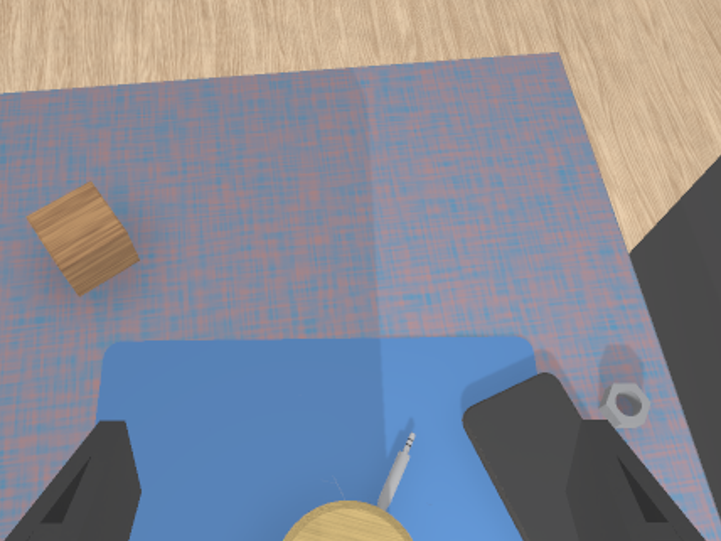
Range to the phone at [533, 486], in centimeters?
Approx. 45.1 centimetres
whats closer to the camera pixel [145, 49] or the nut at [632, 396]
The nut at [632, 396]
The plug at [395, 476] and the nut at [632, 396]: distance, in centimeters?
Approx. 16.4 centimetres
